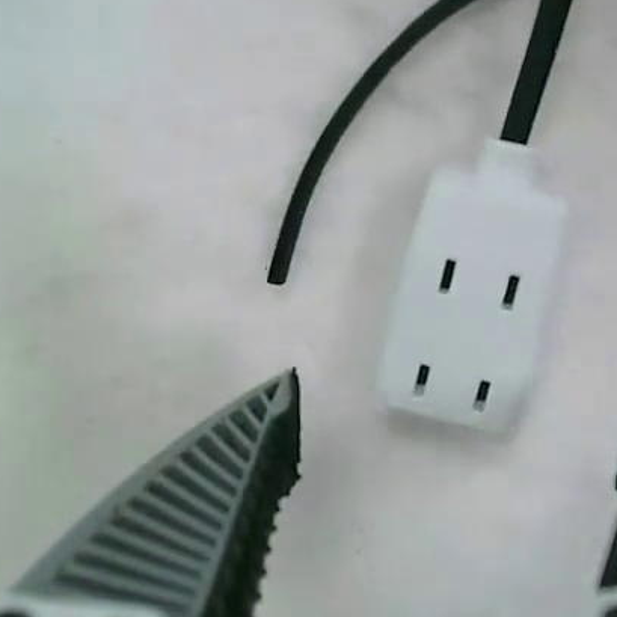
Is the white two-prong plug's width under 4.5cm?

yes

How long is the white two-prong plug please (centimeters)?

around 6.4cm

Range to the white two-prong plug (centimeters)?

around 15.3cm

